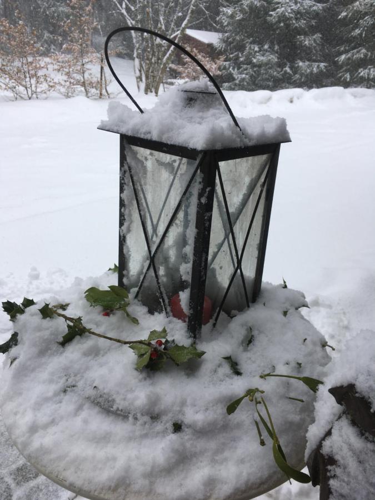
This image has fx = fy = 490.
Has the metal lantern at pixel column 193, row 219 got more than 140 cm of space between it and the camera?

No.

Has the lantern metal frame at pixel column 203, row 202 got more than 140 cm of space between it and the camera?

No.

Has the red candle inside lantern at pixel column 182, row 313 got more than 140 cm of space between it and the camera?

No.

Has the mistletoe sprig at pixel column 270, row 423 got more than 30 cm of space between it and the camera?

Yes.

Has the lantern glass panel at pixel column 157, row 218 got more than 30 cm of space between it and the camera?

Yes.

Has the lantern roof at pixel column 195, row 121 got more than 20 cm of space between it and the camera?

Yes.

